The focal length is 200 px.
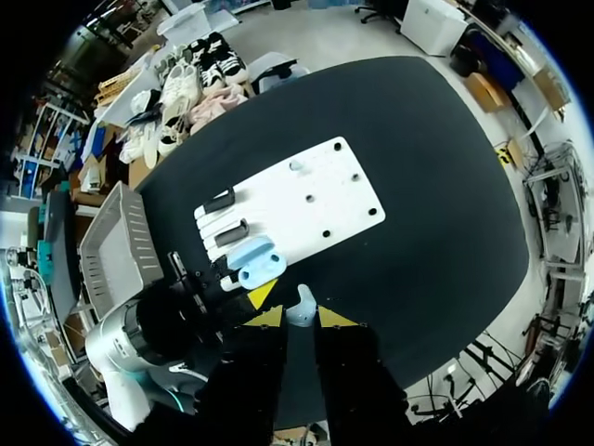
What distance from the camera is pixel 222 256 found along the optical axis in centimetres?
18.5

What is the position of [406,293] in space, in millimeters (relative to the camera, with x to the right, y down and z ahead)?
(179, 102, 290)

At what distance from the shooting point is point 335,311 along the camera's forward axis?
0.991 ft

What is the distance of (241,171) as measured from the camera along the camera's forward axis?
325 mm

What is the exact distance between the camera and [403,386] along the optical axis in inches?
10.95

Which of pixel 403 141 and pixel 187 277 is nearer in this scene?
pixel 187 277

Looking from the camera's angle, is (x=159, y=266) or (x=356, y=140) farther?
(x=159, y=266)

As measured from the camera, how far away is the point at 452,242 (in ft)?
0.926

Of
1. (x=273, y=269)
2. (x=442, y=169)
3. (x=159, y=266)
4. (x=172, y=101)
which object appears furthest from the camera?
(x=172, y=101)

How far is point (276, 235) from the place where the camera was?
30.6 centimetres

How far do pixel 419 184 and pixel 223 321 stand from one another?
0.361 m

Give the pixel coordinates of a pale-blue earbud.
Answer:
(303,305)

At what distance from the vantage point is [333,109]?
0.311 meters

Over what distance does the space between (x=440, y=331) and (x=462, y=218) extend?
22.3 cm

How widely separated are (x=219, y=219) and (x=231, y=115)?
220 mm

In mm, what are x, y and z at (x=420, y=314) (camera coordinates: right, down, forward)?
(217, 147, 285)

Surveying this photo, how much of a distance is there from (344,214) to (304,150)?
124 mm

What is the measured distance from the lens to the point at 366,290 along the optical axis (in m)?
0.297
